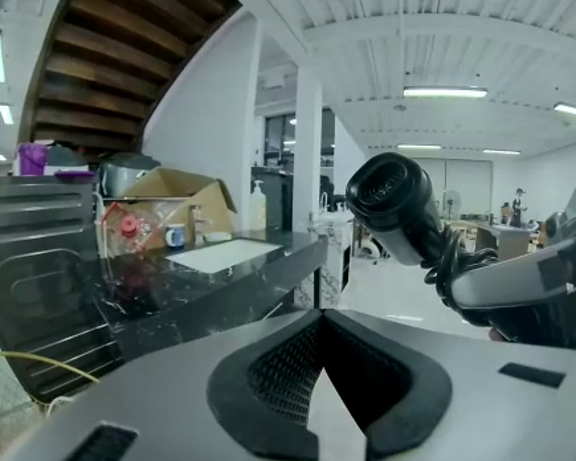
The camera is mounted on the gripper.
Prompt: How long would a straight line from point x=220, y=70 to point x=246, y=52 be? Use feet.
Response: 1.0

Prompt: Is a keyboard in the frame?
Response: no

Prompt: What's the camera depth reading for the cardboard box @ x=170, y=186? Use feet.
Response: 3.9

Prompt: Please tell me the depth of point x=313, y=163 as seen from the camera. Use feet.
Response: 6.7

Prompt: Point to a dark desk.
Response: x=274, y=264

